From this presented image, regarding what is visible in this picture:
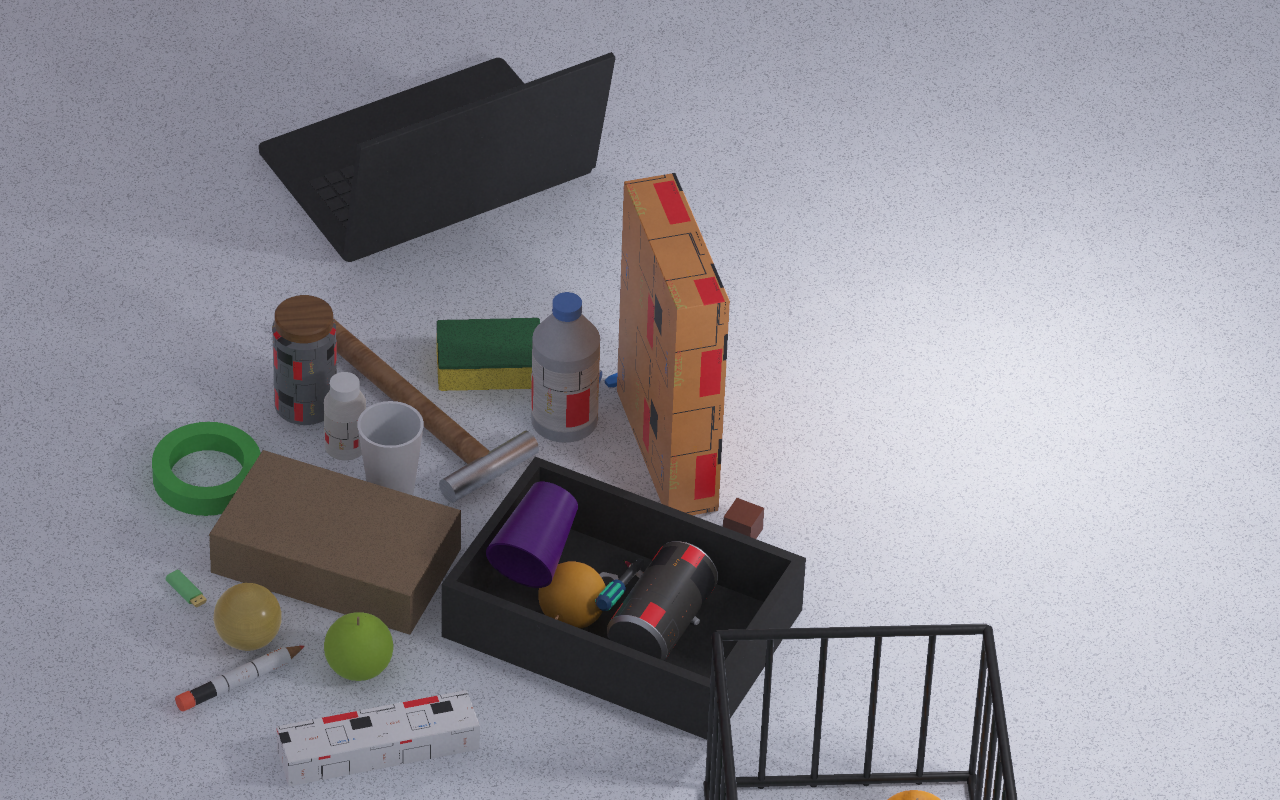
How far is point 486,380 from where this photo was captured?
552.3 cm

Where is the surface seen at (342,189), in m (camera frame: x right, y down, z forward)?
(-0.318, -0.225, 5.730)

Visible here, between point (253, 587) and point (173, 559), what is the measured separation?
0.478 ft

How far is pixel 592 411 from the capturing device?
547.3 centimetres

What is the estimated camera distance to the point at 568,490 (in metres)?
5.355

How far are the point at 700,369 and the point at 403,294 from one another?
19.08 inches

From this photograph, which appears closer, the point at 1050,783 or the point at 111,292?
the point at 1050,783

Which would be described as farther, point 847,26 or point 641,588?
point 847,26

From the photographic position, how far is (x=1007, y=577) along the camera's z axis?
536.4 cm

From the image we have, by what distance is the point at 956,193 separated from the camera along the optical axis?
5.771 meters

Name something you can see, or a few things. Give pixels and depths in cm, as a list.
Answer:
- laptop (442, 152): 559.3 cm
- hammer (439, 423): 546.5 cm

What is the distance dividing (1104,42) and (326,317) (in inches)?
41.07

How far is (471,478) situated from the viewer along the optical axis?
5411 millimetres

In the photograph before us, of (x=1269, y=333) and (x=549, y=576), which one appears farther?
(x=1269, y=333)

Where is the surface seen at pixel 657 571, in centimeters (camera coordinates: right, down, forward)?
(1.7, 16.9, 526.3)

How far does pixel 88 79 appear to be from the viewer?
19.244 ft

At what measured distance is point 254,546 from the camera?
17.346ft

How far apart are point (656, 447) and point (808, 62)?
68.9 cm
